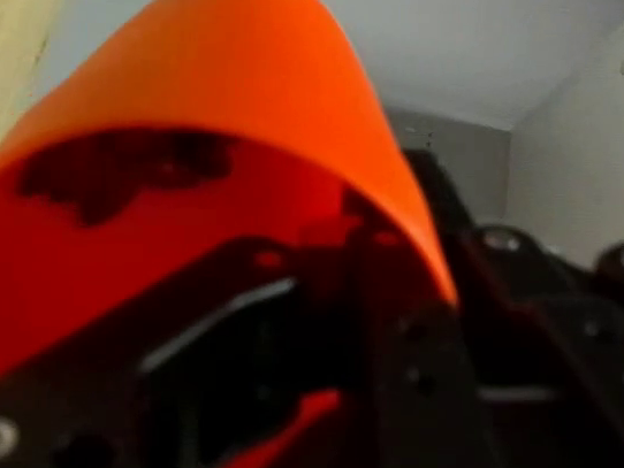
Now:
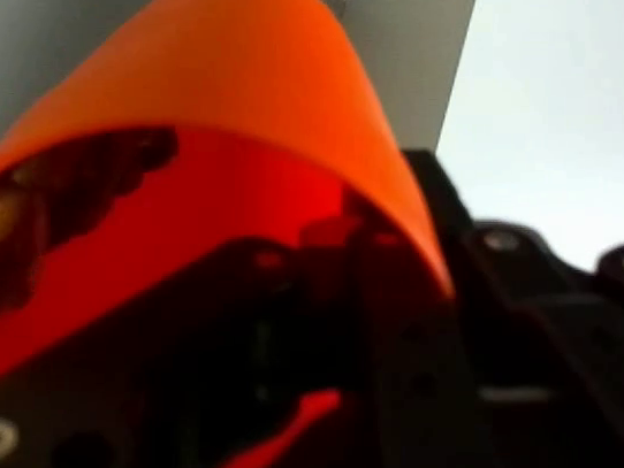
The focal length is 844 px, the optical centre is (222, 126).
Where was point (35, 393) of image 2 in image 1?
on the gripper
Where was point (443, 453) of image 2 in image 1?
on the gripper
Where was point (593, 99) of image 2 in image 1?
out of view
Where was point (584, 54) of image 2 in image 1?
out of view
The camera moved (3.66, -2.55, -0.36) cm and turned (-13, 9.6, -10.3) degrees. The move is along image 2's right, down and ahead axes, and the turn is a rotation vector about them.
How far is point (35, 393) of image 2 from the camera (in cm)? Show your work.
In image 1: it moves with the camera, so can't triangulate
Estimated depth ≈ 9.2 cm
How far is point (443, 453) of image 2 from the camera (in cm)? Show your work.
In image 1: it moves with the camera, so can't triangulate
Estimated depth ≈ 7.6 cm
